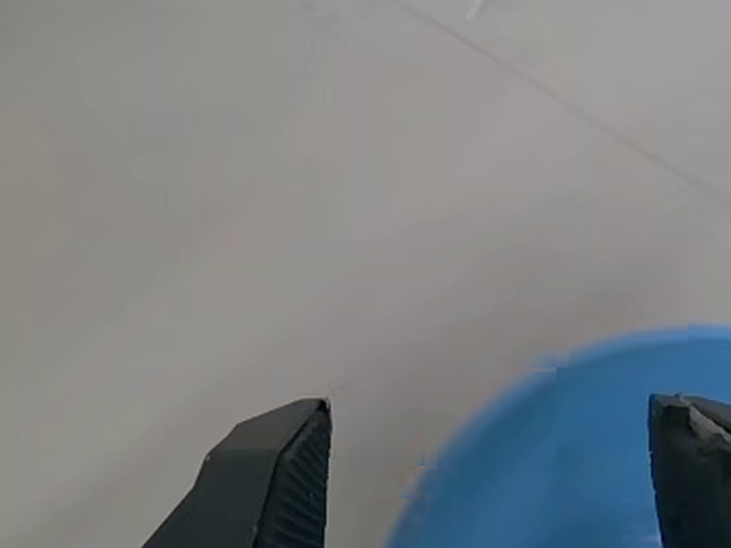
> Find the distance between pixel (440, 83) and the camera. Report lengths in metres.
Roughly 0.277 metres.
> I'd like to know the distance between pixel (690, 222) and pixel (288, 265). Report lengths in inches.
Roughly 5.1 inches.
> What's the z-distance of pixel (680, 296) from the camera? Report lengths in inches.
That's 9.1 inches.
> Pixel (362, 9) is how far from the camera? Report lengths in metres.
0.297 metres from the camera.
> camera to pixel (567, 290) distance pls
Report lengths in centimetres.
Looks like 22.5 centimetres.
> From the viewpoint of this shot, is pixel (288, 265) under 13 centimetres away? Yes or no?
No
